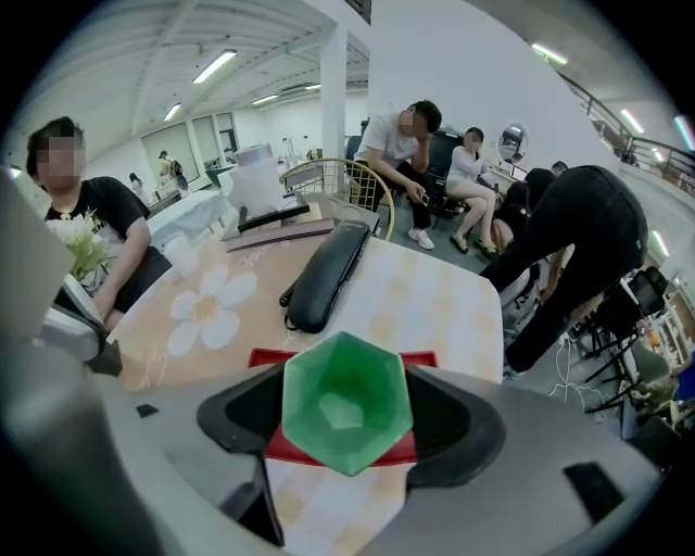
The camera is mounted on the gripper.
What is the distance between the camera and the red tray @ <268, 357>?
I'd estimate 0.157 m.
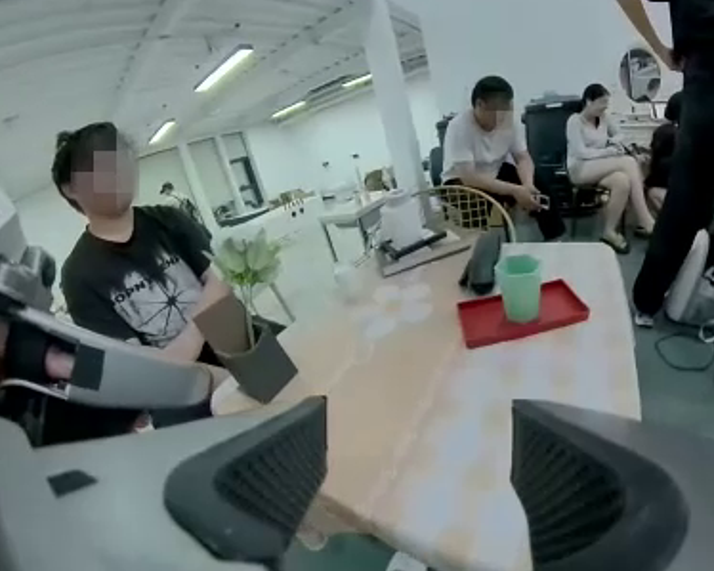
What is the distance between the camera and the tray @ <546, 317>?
I'd estimate 0.380 m.
